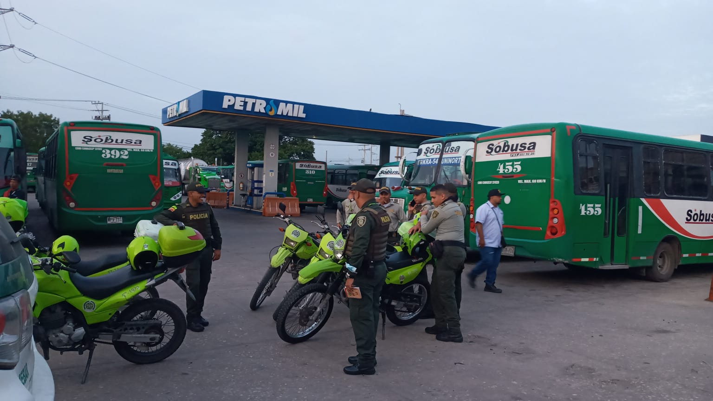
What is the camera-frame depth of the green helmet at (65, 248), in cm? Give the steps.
Opposite edges: (50, 249), (79, 249)
Physical size parallel to the image plane ≈ 26.9 cm
Size in the image = 79 - 50 = 29 px
Focal length ≈ 540 px
Depth = focal length * physical size / size in the image = 540 * 26.9 / 29 = 500.9 cm
